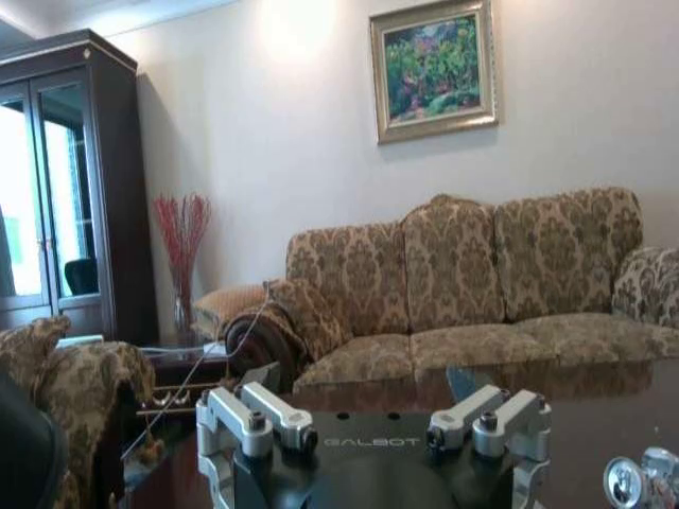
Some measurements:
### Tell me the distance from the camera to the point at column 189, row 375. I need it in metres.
1.65m.

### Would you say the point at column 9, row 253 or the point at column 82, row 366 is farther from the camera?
The point at column 9, row 253.

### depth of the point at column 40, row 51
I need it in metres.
2.25m.

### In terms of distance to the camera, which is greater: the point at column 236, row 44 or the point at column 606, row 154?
The point at column 236, row 44.

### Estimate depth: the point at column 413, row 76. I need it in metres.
2.31m.

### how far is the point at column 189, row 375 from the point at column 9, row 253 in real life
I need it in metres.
1.78m.

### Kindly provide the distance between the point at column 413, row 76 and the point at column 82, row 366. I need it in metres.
2.14m.

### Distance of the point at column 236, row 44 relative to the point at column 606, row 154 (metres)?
2.55m.

